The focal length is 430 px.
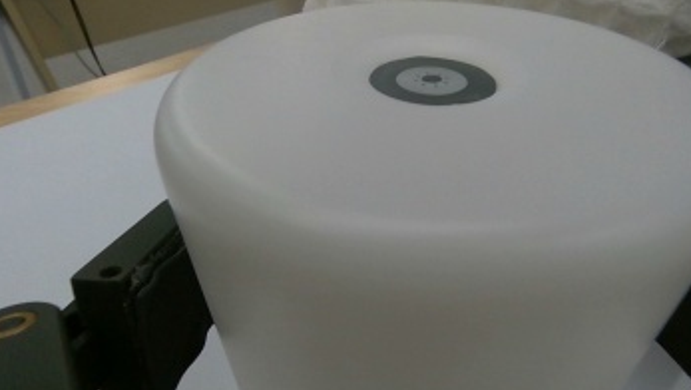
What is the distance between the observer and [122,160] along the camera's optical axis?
27.4cm

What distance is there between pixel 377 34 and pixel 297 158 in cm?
4.0

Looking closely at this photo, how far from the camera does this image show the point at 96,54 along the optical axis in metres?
1.42

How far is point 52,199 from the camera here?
9.80 inches

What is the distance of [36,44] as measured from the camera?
133.6 cm

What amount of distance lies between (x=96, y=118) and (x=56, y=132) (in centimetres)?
2.6

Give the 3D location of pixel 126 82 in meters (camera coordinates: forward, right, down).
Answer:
(0.394, -0.193, -0.100)

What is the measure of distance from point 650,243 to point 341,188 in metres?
0.04

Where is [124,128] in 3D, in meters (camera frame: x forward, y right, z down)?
(0.305, -0.151, -0.046)

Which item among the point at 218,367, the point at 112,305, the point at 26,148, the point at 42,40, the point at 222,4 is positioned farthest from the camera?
the point at 222,4

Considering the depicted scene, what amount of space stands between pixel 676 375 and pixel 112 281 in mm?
183

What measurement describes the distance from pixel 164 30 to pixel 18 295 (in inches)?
59.61

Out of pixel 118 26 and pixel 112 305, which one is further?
pixel 118 26

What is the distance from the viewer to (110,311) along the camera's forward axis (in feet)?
0.23

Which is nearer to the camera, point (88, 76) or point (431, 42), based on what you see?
point (431, 42)

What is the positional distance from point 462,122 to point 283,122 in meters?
0.03

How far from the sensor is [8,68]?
1397 millimetres

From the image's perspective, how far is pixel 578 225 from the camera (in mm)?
46

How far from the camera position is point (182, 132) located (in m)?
0.06

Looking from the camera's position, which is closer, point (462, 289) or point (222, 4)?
point (462, 289)

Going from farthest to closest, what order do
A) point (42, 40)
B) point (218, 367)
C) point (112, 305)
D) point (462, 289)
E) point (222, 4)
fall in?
1. point (222, 4)
2. point (42, 40)
3. point (218, 367)
4. point (112, 305)
5. point (462, 289)

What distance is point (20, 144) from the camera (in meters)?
0.30

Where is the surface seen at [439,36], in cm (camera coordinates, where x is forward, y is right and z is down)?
(8.2, 1.8, -3.0)
